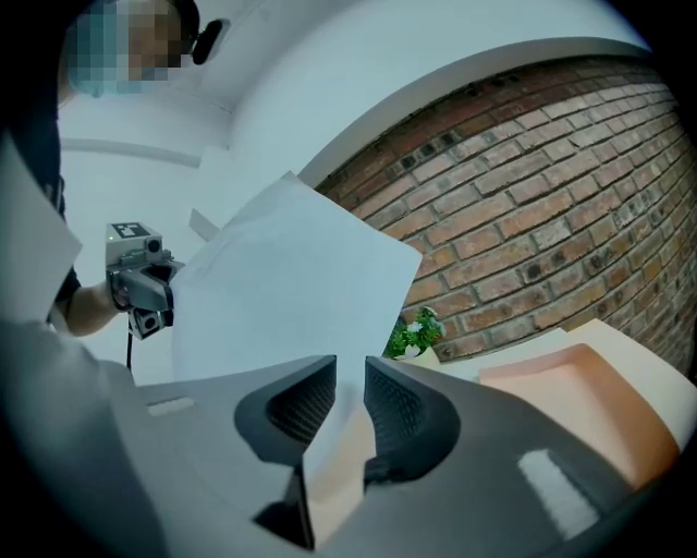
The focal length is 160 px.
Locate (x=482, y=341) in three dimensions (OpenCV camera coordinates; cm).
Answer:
(33.0, 16.6, 33.3)

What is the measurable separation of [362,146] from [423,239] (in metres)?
0.347

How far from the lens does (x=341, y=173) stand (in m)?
0.549

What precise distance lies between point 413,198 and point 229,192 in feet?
3.167

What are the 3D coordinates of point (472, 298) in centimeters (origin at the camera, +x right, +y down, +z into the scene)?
(29.6, 5.5, 35.0)

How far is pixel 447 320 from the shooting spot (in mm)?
384

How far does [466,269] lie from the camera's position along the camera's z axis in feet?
1.172

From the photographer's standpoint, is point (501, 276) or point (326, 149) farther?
point (326, 149)

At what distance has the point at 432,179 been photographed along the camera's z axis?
38.6 centimetres

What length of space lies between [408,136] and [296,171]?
37.0 cm

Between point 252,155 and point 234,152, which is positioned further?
point 234,152

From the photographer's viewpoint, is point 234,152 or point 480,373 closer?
point 480,373

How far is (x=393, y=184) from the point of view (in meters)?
0.449

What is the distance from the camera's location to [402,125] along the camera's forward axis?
41.0cm

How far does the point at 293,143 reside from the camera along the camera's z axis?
0.470m

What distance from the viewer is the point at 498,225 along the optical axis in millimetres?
308

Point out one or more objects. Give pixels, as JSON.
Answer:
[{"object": "paper", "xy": [283, 278]}]

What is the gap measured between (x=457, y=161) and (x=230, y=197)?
41.36 inches
